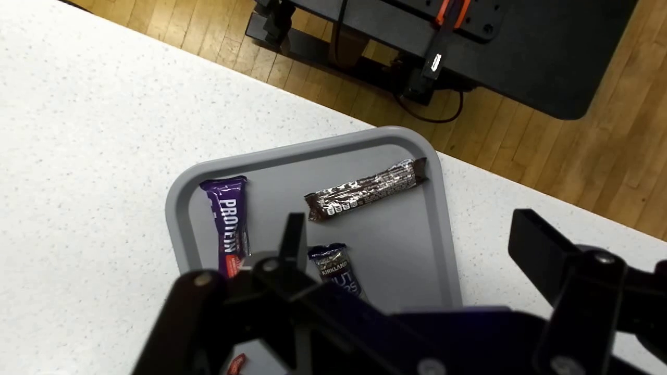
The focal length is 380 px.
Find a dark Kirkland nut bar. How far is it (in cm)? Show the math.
Pixel: (332, 201)
Edges: (310, 209), (424, 169)
Size in pixels = √((424 - 310)² + (209 - 169)²) = 121 px
Actual size ≈ 13.2 cm
Depth = focal length · actual size / size in pixels = 380 · 13.2 / 121 = 41.5 cm
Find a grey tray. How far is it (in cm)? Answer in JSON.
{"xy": [394, 232], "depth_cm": 44.1}
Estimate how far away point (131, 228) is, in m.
0.428
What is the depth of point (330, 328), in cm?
8.3
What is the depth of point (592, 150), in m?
1.338
